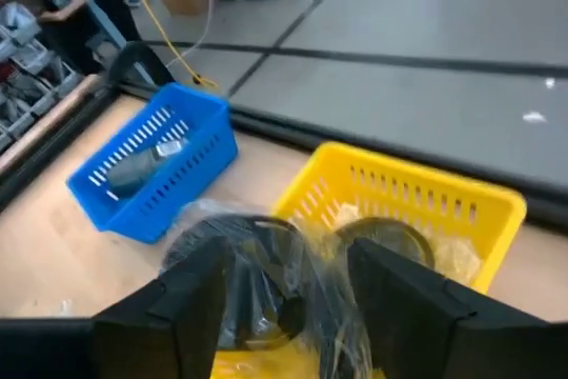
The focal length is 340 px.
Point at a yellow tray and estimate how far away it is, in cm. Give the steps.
Pixel: (449, 204)
Edges: (303, 169), (508, 246)
Size in pixels = √((508 − 303)² + (246 − 169)²) = 219 px
Actual size ≈ 11.1 cm
Distance = focal length × actual size ÷ size in pixels = 340 × 11.1 ÷ 219 = 17.2 cm
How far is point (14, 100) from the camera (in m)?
1.803
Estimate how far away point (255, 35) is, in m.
2.368
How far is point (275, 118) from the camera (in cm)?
31.8
